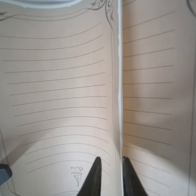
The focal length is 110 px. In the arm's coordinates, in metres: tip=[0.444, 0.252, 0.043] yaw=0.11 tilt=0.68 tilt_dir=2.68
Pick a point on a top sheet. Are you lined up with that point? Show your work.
Top sheet: at (59, 85)
Where the gripper would land if lowered straight down: (124, 148)
Error right in the picture ≈ -0.079 m
Error up in the picture ≈ 0.060 m
Picture right, in the arm's axes = (cos(yaw), sin(yaw)) = (cos(0.11), sin(0.11)) = (0.994, 0.110)
Picture up, in the arm's axes = (-sin(yaw), cos(yaw)) = (-0.110, 0.994)
Move = error right · picture right + error up · picture up = -0.079 · (0.994, 0.110) + 0.060 · (-0.110, 0.994) = (-0.085, 0.051) m
New position = tip + move = (0.444, 0.252) + (-0.085, 0.051) = (0.359, 0.303) m
Distance to move = √((-0.085)² + 0.051²) = 0.099 m
Lined up (within 0.02 m)? 0.099 ≥ 0.02, so no
